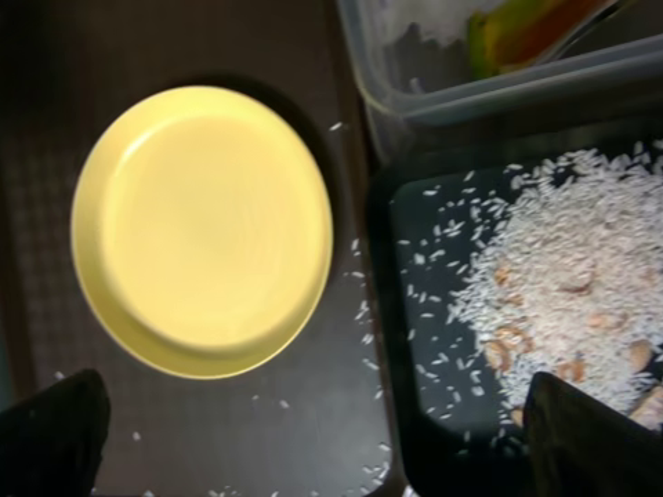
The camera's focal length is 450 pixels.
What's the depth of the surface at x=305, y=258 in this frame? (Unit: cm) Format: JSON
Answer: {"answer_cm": 28.0}
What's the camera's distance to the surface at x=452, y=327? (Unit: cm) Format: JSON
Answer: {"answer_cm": 26.6}
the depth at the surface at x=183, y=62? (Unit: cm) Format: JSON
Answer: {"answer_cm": 29.4}
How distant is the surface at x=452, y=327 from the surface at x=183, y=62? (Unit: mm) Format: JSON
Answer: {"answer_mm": 243}
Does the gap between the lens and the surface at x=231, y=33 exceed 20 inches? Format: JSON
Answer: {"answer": false}
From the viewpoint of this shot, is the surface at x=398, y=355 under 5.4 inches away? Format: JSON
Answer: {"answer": false}
